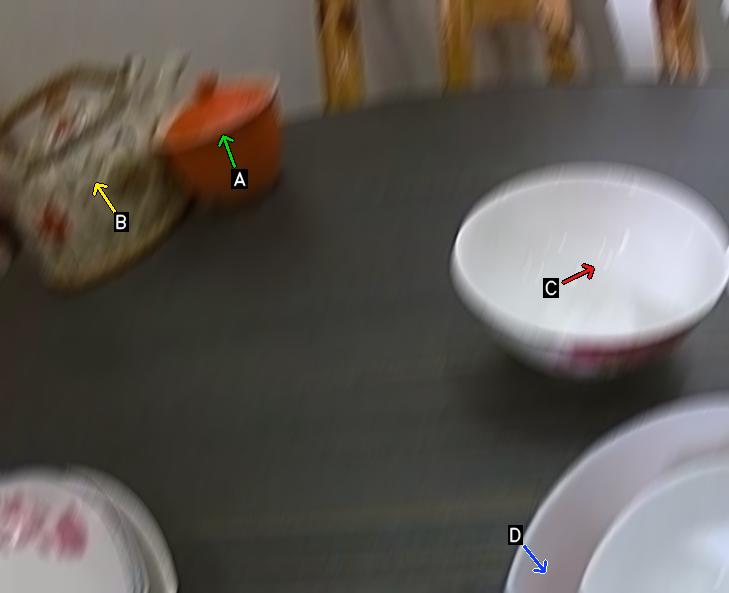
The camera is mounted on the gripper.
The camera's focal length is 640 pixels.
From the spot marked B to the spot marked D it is 375 millimeters.
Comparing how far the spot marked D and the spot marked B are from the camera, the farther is the spot marked B.
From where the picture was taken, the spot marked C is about 281 millimeters away.
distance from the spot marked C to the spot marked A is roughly 244 millimeters
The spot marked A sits 398 millimeters from the camera.
